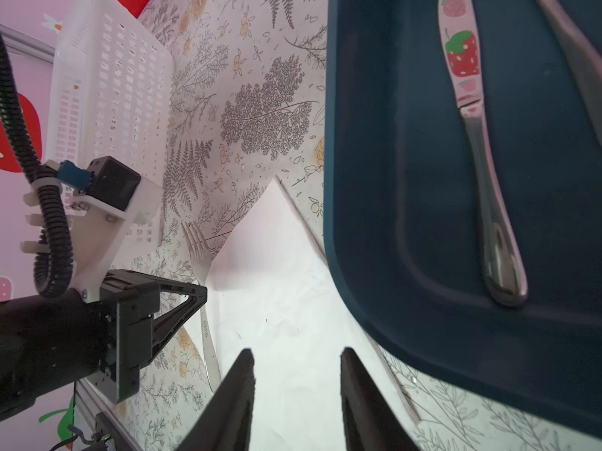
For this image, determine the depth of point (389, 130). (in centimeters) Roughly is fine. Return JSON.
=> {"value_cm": 16}
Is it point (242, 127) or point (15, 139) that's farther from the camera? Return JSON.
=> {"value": "point (242, 127)"}
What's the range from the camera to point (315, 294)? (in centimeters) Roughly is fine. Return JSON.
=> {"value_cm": 20}
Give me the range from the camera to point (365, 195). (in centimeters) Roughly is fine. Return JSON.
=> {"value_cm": 14}
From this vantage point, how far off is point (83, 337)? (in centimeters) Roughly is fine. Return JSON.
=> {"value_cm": 16}
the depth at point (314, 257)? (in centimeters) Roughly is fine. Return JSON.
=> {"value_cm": 20}
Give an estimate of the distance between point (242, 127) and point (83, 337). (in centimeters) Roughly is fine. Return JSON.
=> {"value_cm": 21}
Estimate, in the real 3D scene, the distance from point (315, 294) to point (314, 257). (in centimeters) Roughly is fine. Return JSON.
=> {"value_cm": 3}
